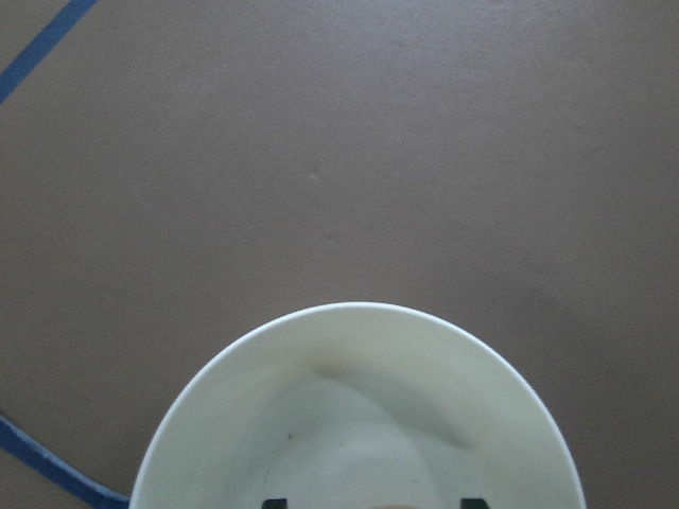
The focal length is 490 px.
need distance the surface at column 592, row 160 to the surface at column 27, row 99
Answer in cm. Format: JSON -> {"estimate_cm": 24.3}
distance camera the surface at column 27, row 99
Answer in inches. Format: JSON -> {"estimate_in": 8.1}
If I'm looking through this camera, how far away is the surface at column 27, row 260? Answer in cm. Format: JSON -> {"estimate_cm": 18.6}
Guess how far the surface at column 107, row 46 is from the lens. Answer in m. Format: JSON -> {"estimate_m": 0.216}
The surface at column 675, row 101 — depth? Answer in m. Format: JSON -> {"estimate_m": 0.228}
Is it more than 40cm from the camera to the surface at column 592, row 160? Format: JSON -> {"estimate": false}
